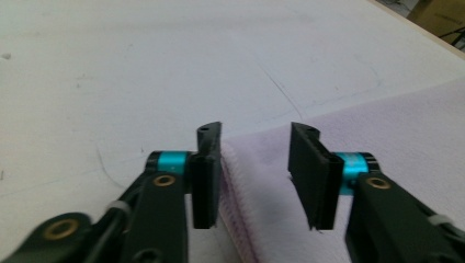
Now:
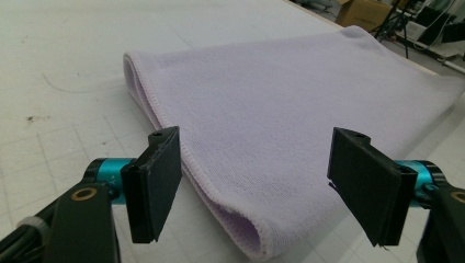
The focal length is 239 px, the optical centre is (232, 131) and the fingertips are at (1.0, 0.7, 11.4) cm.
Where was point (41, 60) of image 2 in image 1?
[96, 122]
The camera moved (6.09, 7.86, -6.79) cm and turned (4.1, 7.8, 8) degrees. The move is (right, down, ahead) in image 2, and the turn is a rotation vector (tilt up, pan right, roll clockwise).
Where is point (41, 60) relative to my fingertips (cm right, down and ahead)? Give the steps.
In image 1: (96, 122)
Lens distortion: small
Without the rotation = (96, 122) rotated by (-4.1, -7.8, -8) degrees = (50, 162)
Disparity in y = 162 - 60 = 102 px
Pixels from centre = 162 - 131 = 31 px
Depth = (focal length · move down - pixels from centre · move ahead) / disparity = (239 · 7.86 - 31 · (-6.79)) / 102 = (1878.54 - (-210.49)) / 102 = 2089.03 / 102 = 20.5 cm
Right of the camera ≈ -16.6 cm
Down from the camera ≈ -6.1 cm
Offset = (right, down, depth) - fingertips = (-16.6, -6.1, 20.5) - (1.0, 0.7, 11.4) = (-17.6, -6.8, 9.1) cm
If I closed now, would that point be between the fingertips? no
